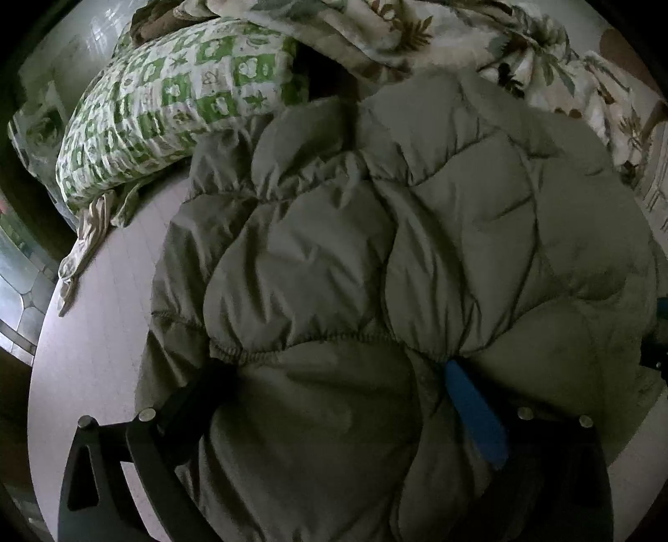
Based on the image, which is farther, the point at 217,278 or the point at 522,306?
the point at 217,278

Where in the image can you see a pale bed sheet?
(96, 333)

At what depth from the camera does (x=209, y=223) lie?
139 millimetres

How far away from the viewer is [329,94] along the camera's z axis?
0.885 feet

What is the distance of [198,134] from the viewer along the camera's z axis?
0.774 ft

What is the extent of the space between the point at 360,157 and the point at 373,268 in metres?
0.074

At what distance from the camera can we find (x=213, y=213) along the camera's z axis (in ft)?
0.470

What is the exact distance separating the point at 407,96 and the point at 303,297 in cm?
13.8

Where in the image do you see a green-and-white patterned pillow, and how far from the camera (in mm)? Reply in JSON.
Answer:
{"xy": [166, 109], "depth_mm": 192}

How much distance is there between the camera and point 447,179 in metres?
0.119

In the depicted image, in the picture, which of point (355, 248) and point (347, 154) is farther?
point (347, 154)

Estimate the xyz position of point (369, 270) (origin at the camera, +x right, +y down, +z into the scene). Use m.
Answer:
(0.016, -0.007, 0.109)

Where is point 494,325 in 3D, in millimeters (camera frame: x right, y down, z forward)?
(70, 17, 94)

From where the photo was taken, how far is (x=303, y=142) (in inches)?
5.41

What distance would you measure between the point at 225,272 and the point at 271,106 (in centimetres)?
20.8

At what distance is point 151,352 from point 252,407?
67mm

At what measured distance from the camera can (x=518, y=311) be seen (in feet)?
0.306

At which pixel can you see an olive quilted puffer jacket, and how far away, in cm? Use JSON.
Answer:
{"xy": [417, 259], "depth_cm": 10.9}

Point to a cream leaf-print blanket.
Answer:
(439, 37)

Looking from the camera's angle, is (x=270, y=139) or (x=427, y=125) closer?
(x=427, y=125)

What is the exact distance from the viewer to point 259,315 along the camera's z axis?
0.363 feet
